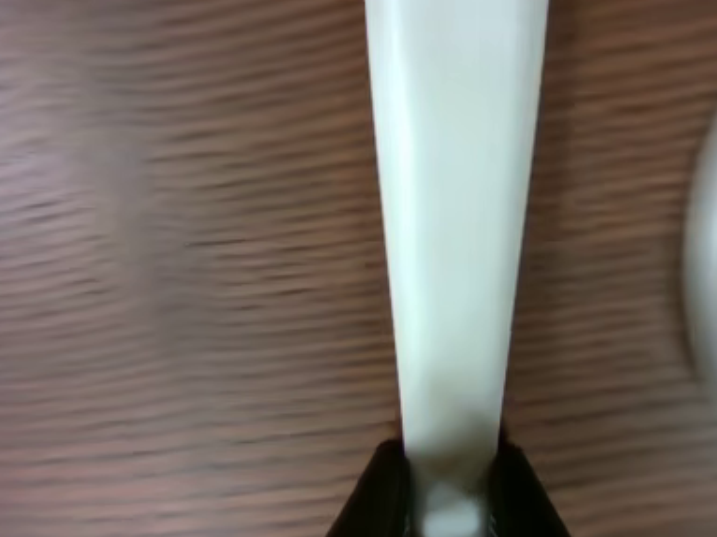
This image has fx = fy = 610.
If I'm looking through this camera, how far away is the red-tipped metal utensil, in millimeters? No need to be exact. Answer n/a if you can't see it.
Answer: n/a
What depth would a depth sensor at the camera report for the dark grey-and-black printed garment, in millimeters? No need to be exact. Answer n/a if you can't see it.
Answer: n/a
